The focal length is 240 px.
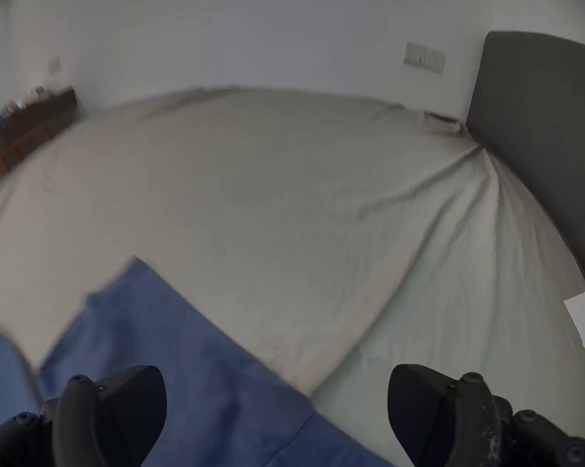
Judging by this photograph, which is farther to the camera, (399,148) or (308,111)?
(308,111)

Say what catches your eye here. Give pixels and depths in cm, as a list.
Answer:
- blue cloth (208,391): 13.4 cm

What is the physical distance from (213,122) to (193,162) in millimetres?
241

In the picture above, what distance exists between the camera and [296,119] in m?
0.574

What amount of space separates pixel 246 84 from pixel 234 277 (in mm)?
1039

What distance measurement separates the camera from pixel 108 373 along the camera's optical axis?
0.130m

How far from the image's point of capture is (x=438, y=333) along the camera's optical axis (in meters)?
0.177

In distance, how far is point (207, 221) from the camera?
0.269 m

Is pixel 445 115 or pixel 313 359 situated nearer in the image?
pixel 313 359

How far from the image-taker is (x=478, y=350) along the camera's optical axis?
0.527 feet

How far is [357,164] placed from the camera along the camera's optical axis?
395 mm

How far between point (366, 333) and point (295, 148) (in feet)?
1.146

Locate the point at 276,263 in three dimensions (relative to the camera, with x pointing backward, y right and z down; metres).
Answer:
(-0.228, -0.016, 0.029)

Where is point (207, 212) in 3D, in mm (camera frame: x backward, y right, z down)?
(-283, -105, -28)

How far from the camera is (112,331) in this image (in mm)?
158

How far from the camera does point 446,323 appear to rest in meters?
0.183

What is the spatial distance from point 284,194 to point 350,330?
0.649ft

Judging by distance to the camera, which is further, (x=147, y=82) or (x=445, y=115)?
(x=147, y=82)
